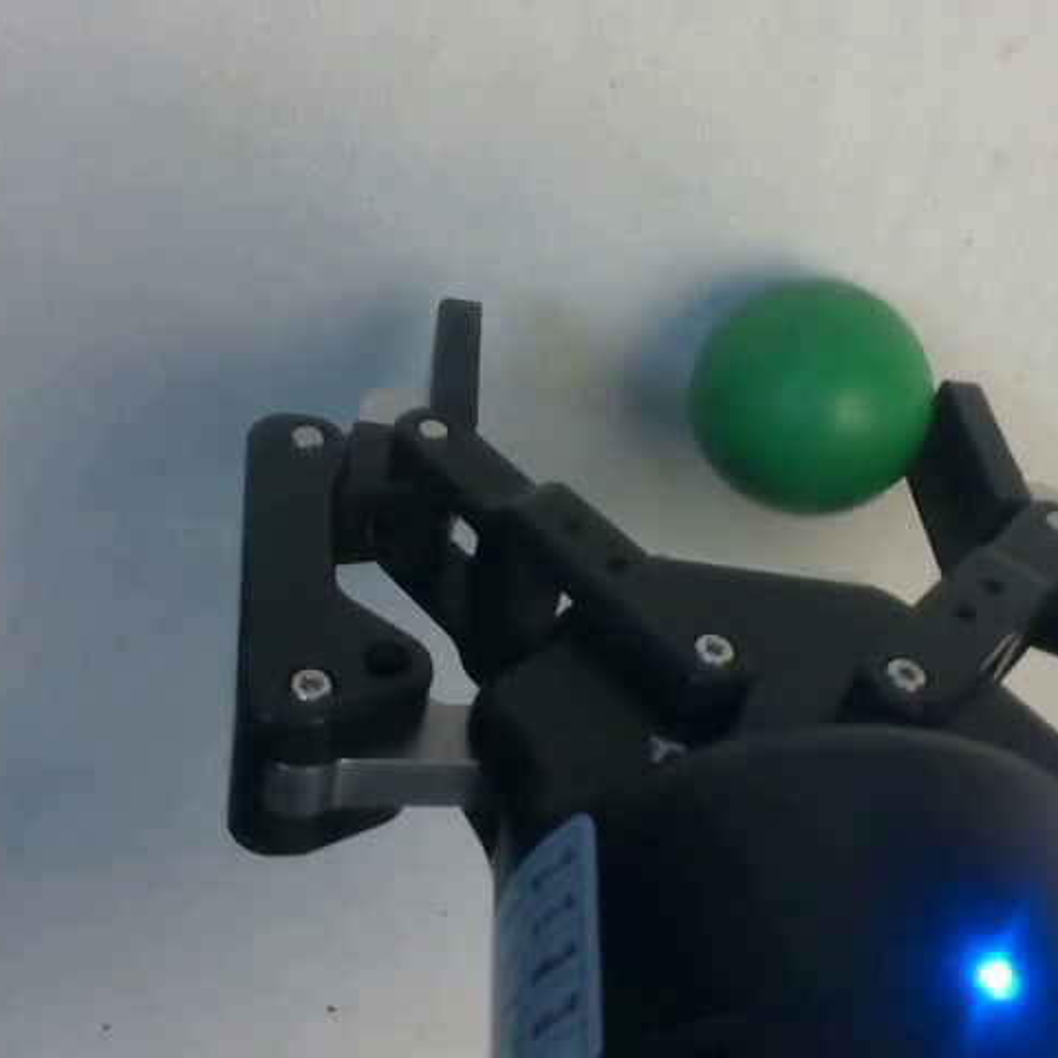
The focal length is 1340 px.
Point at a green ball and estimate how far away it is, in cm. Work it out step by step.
Position in the image: (812, 380)
Endpoints: (729, 480), (896, 313)
Apparent size = √((896 - 729)² + (480 - 313)²) = 236 px
True size ≈ 4.1 cm
Distance from the camera = focal length · true size / apparent size = 1340 · 4.1 / 236 = 23.3 cm
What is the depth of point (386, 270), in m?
0.254
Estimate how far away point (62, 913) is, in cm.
37.7
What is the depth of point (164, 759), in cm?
33.9
